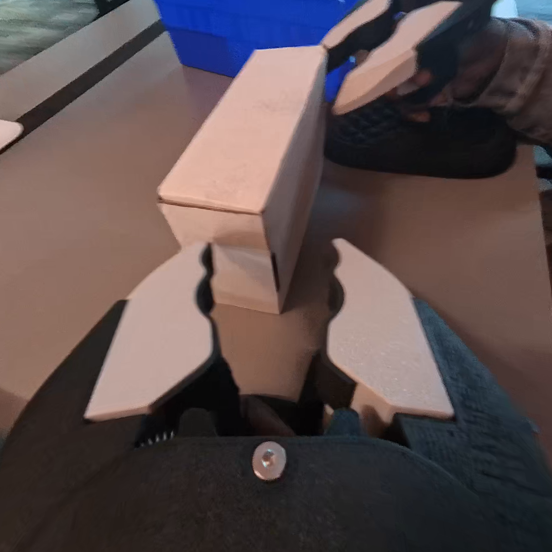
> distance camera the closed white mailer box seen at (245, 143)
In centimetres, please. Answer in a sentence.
The photo places the closed white mailer box seen at (245, 143) at a depth of 14.2 centimetres.
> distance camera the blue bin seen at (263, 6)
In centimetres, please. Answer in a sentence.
The photo places the blue bin seen at (263, 6) at a depth of 28.9 centimetres.
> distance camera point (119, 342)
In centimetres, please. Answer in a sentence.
The photo places point (119, 342) at a depth of 7.6 centimetres.
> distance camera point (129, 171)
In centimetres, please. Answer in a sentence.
The photo places point (129, 171) at a depth of 30.3 centimetres.
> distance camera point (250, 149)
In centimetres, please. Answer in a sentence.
The photo places point (250, 149) at a depth of 13.9 centimetres.
